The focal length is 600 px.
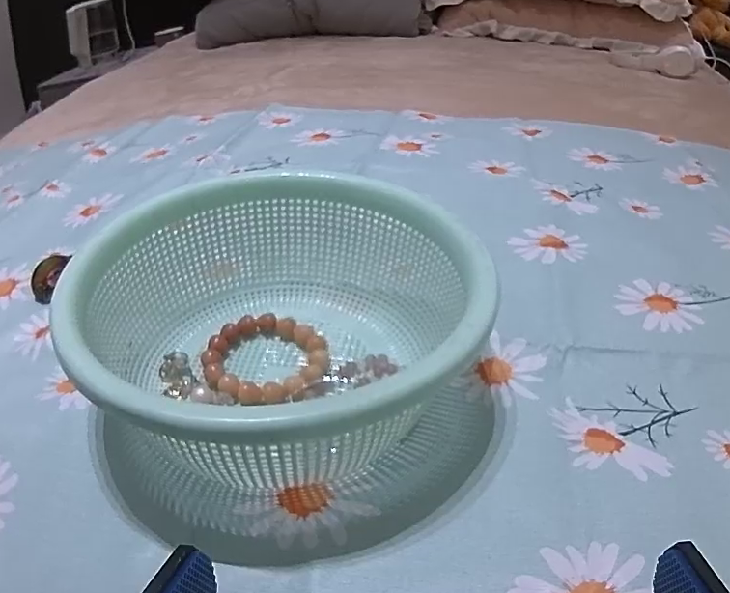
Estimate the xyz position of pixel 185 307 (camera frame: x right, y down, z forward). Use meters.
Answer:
(-0.111, 0.005, 0.358)

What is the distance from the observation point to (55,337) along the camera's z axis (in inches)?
8.99

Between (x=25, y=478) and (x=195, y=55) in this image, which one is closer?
(x=25, y=478)

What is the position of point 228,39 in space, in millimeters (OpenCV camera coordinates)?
(-364, -679, 1427)

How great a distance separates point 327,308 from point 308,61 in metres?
0.886

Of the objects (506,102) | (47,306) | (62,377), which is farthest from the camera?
(506,102)

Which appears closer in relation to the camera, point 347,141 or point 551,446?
point 551,446

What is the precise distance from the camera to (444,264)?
0.313 m

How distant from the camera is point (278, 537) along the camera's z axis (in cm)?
23.4

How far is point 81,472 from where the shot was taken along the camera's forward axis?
0.873ft

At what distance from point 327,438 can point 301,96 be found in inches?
28.78

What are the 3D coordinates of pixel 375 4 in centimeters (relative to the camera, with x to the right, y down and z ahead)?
(0.9, -73.8, 136.7)

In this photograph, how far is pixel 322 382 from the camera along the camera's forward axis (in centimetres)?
30.8

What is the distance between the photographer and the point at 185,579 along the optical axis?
9.1 cm

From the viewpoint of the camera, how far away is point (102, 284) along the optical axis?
0.286 m

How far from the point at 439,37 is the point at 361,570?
138.7 cm

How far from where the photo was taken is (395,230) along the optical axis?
1.130 feet

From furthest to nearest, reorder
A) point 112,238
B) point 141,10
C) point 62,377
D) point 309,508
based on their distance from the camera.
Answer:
point 141,10, point 62,377, point 112,238, point 309,508

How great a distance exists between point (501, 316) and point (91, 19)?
1.848 m

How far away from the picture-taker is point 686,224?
1.519 ft

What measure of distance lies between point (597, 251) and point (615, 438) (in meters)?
0.189

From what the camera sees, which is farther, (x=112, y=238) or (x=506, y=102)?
(x=506, y=102)

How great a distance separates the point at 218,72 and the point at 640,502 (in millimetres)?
1107
